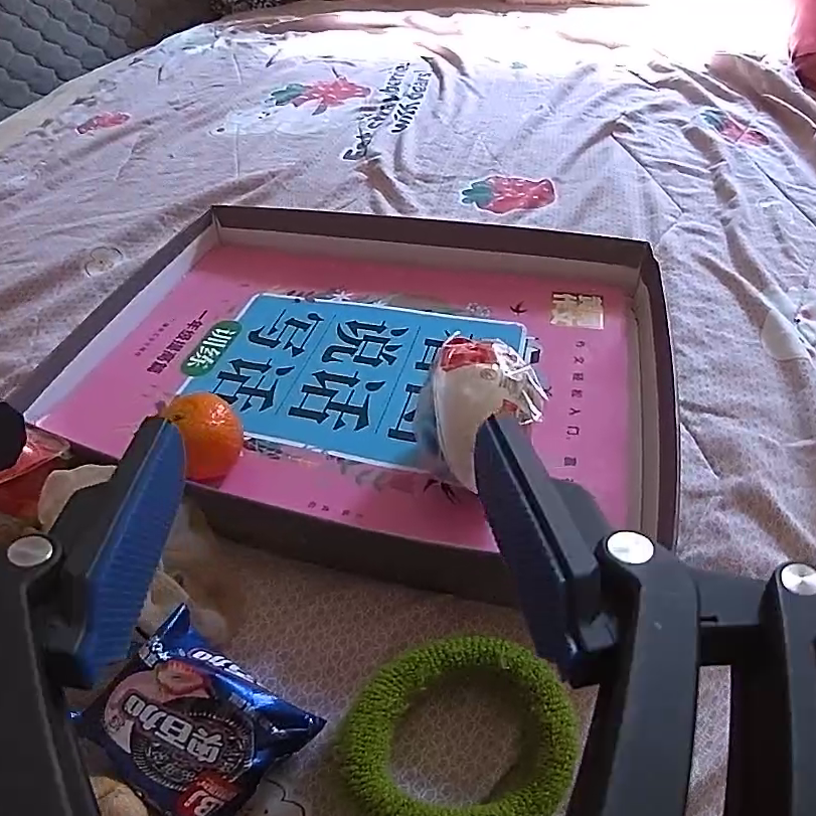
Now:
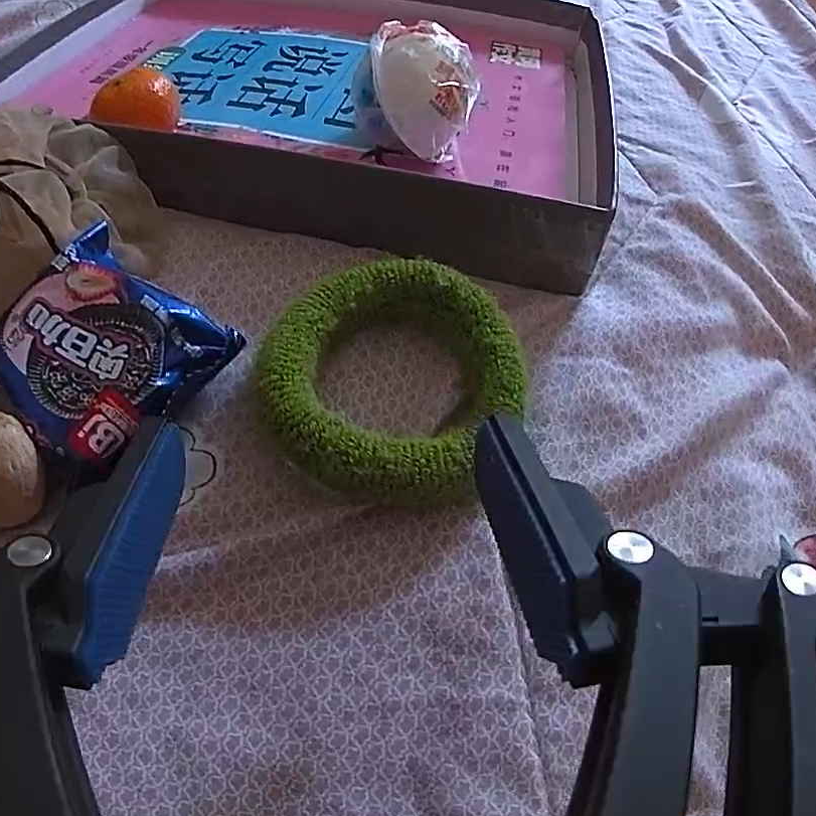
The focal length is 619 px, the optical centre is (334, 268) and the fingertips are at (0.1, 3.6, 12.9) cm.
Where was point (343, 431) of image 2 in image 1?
[414, 811]
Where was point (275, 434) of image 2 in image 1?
[356, 804]
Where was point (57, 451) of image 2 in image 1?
[166, 813]
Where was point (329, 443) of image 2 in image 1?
out of view
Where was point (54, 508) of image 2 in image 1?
out of view
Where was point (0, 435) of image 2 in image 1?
[114, 803]
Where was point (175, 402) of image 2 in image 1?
[267, 773]
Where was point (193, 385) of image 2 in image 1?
[282, 757]
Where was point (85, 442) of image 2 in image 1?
[190, 810]
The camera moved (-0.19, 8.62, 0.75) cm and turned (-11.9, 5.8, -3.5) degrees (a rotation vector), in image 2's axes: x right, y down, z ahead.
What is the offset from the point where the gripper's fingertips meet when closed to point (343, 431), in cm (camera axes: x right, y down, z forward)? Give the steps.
Match in image 1: (414, 811)
Lens distortion: too large to triangulate
Estimated depth ≈ 14.7 cm
Right of the camera = (x - centre x) * depth / focal length = (343 - 334) * 14.7 / 619 = 0.2 cm
Down from the camera = (y - centre y) * depth / focal length = (431 - 268) * 14.7 / 619 = 3.9 cm
From the fingertips = (right, down, depth) - fingertips = (0.2, 3.9, 14.7) - (0.1, 3.6, 12.9) = (0.1, 0.3, 1.8) cm
Between the fingers? no
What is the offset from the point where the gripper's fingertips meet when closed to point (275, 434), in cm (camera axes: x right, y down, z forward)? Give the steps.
Match in image 1: (356, 804)
Lens distortion: too large to triangulate
Estimated depth ≈ 15.3 cm
Right of the camera = (x - centre x) * depth / focal length = (275 - 334) * 15.3 / 619 = -1.5 cm
Down from the camera = (y - centre y) * depth / focal length = (434 - 268) * 15.3 / 619 = 4.1 cm
From the fingertips = (right, down, depth) - fingertips = (-1.5, 4.1, 15.3) - (0.1, 3.6, 12.9) = (-1.6, 0.5, 2.4) cm
Between the fingers? no
